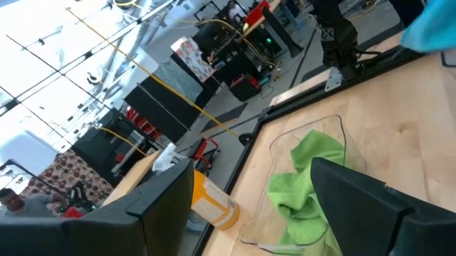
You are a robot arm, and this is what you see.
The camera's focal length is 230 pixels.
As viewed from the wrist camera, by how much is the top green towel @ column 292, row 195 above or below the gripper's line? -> down: 7.6 inches
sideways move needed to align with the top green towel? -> right: 3.9 inches
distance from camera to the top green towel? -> about 16.1 inches
